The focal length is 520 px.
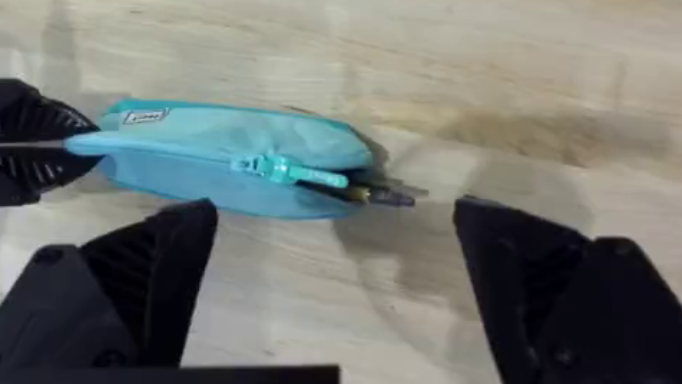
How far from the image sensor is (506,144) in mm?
417

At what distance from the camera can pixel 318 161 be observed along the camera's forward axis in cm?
36.6

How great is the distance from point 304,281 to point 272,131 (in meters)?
0.14

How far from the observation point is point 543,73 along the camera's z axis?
41.0 cm

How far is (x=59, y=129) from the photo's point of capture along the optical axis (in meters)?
0.36

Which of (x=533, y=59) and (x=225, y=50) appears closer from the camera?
(x=533, y=59)

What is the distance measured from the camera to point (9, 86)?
13.67 inches

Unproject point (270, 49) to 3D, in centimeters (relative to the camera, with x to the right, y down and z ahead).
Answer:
(-6.1, -12.3, 44.5)

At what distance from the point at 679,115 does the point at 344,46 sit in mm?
263

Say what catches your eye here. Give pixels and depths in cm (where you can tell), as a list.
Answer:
- bag (211, 151): 36.3 cm
- pens (371, 192)

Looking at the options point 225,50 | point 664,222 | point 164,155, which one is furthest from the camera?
point 225,50

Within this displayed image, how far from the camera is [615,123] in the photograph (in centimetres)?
40.4

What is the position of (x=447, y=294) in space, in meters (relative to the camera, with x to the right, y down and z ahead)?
(0.086, 0.083, 0.429)

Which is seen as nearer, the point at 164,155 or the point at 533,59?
the point at 164,155

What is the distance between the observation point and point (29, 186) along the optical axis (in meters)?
0.36

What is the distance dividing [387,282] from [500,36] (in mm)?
219

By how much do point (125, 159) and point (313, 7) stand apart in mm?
197

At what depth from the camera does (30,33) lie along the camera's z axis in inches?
18.93
